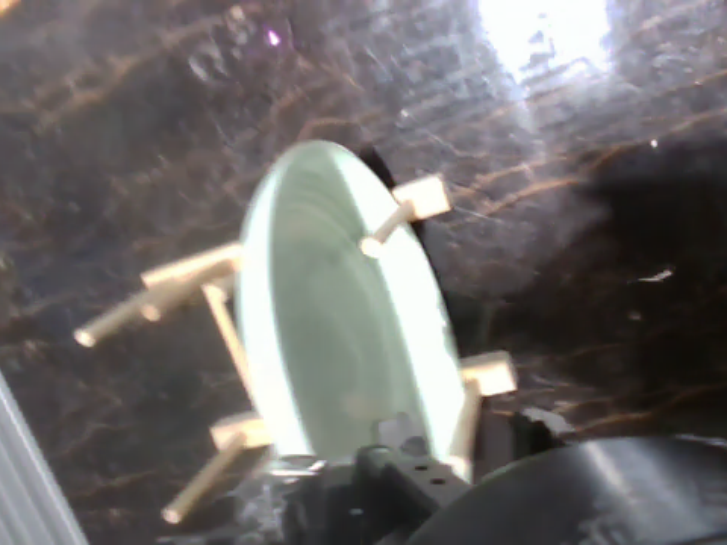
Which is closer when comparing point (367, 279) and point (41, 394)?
point (367, 279)

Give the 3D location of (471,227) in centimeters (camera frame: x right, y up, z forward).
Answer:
(6.4, 2.6, 40.4)

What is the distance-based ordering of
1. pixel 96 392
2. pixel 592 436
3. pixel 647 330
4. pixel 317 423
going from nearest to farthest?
pixel 317 423, pixel 647 330, pixel 592 436, pixel 96 392

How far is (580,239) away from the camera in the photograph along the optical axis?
1.281 feet

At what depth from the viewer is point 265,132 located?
1.376 feet

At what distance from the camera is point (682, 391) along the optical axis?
0.401m

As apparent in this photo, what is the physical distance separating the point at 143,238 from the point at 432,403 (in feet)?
0.735

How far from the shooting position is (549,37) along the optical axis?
14.38 inches

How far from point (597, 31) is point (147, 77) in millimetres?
265

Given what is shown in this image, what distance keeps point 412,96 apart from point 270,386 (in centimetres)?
21.7

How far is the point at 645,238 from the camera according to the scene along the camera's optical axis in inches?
15.03

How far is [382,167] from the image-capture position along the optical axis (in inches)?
16.03

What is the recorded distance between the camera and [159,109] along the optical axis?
0.433m

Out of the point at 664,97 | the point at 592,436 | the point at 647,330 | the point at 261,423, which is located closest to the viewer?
the point at 664,97

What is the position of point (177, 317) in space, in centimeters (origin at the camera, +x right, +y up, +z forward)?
(-12.9, -3.1, 47.4)

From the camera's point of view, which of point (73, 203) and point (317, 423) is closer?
point (317, 423)

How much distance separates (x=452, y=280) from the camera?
0.416 metres

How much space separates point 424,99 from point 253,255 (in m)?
0.184

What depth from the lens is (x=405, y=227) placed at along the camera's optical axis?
39.5 centimetres

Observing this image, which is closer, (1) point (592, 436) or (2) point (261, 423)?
(1) point (592, 436)

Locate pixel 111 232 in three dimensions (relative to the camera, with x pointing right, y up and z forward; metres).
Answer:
(-0.173, 0.028, 0.468)

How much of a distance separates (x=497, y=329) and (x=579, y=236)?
73 millimetres

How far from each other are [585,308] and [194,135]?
26.0 cm
